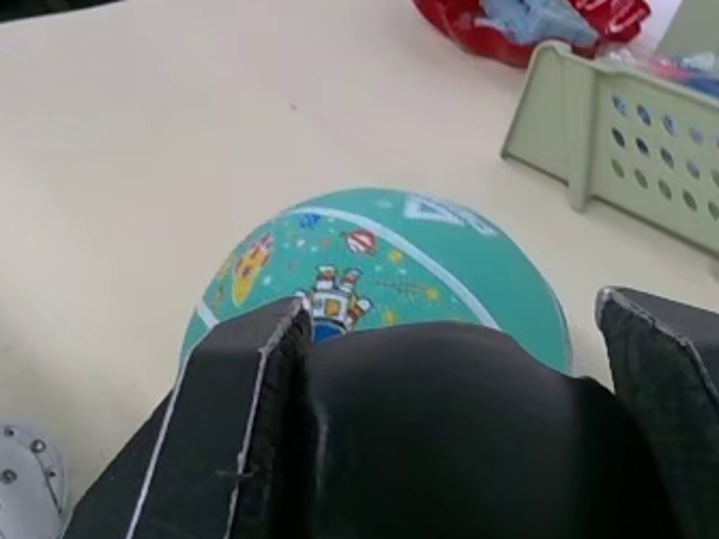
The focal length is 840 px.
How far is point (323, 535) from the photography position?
0.068m

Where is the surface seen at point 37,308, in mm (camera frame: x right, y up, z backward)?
(-189, -23, -496)

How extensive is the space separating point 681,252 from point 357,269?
1.094 ft

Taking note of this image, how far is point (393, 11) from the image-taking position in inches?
32.66

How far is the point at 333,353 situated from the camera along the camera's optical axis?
83 mm

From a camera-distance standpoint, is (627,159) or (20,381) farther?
(627,159)

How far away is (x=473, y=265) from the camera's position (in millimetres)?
318

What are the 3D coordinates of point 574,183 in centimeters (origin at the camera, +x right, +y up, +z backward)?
(15.1, 6.0, -58.6)

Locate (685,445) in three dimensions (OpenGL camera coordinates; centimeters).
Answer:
(2.8, -1.5, -7.0)

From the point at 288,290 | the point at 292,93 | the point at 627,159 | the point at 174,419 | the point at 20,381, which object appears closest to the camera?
the point at 174,419

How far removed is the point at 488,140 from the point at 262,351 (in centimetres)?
60.4

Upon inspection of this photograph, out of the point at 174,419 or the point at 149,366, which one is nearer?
the point at 174,419

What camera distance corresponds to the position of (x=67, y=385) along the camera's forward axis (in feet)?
1.478

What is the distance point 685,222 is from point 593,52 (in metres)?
0.232

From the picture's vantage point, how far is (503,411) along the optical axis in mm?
77

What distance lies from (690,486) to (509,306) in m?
0.248

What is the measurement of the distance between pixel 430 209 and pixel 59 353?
24.6cm

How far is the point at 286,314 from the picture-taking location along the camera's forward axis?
3.36 inches

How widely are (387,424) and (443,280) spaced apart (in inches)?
9.36

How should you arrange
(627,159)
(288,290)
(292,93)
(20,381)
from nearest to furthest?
1. (288,290)
2. (20,381)
3. (627,159)
4. (292,93)

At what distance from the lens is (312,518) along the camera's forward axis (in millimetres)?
69

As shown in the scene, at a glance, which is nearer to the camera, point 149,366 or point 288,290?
point 288,290

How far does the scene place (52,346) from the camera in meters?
0.472
